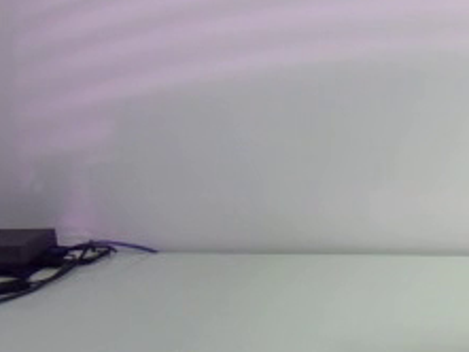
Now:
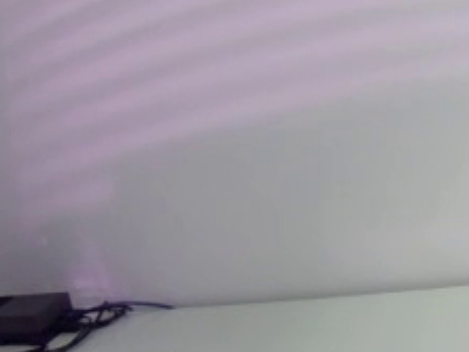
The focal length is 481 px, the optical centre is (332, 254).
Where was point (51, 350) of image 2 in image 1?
[33, 282]
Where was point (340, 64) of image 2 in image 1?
[348, 28]
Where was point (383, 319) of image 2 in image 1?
[365, 277]
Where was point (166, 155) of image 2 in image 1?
[168, 101]
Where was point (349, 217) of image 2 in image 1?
[341, 177]
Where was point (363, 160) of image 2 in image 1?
[361, 122]
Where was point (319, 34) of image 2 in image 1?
out of view
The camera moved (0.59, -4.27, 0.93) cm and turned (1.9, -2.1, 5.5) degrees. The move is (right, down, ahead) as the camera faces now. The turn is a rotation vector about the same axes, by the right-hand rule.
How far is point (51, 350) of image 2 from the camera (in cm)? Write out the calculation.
In image 1: (33, 282)
Lens distortion: too large to triangulate
Depth ~ 65.7 cm
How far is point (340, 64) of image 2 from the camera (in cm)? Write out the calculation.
In image 1: (348, 28)
Lens distortion: too large to triangulate
Depth ~ 71.5 cm
